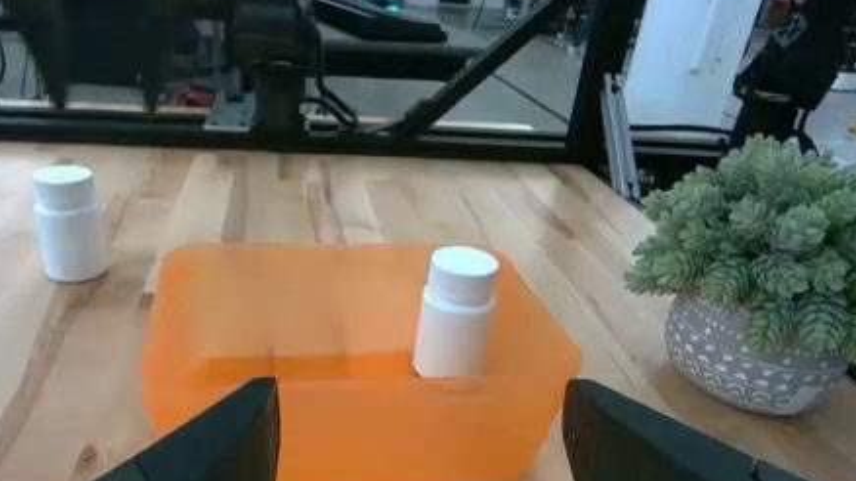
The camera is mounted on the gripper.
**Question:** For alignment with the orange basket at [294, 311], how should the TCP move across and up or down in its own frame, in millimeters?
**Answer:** Left by 53 millimeters / down by 76 millimeters.

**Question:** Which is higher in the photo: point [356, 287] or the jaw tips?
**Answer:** Point [356, 287].

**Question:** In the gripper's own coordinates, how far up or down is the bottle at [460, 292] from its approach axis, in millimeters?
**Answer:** Down by 54 millimeters.

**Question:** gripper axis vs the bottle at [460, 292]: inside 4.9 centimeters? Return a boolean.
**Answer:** False

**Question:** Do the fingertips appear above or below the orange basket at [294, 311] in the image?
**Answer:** Below.

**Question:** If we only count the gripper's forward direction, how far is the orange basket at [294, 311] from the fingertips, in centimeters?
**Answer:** 23.9 centimeters.

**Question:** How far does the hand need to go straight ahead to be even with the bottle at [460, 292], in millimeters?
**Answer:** 210 millimeters.

